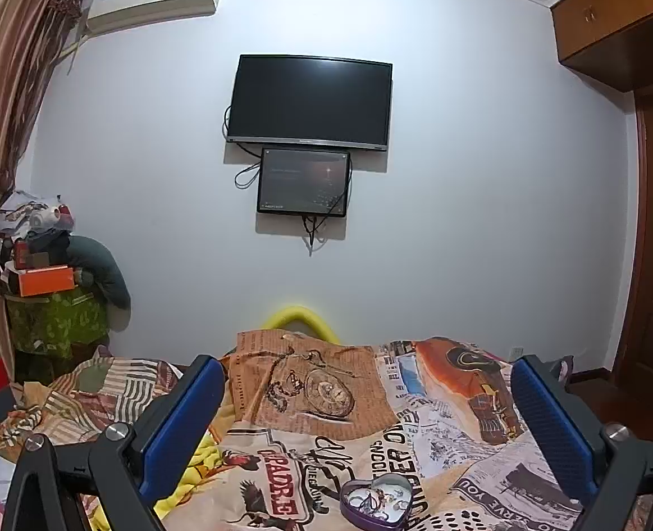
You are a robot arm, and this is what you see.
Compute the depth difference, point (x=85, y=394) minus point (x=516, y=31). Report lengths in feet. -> approx. -2.0 feet
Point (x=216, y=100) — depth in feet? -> approx. 4.8 feet
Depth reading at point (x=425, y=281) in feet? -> approx. 5.3 feet
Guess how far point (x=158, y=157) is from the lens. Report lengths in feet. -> approx. 4.9 feet
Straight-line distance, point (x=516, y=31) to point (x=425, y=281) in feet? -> approx. 5.1 feet
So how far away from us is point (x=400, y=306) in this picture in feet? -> approx. 5.4 feet
